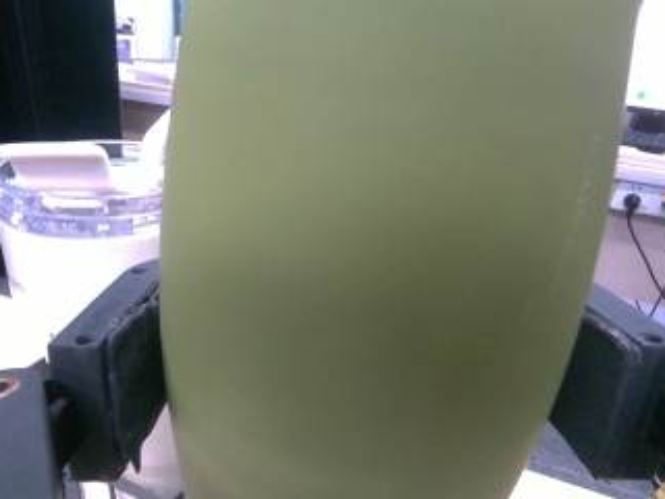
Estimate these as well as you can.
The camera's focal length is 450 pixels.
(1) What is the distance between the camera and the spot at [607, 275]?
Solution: 54.6 inches
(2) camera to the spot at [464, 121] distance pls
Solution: 2.0 inches
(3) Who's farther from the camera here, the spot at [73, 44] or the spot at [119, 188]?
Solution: the spot at [73, 44]
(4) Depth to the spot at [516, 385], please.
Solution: 2.5 inches
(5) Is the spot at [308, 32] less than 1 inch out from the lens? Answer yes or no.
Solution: no
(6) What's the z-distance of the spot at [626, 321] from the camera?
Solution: 3.0 inches
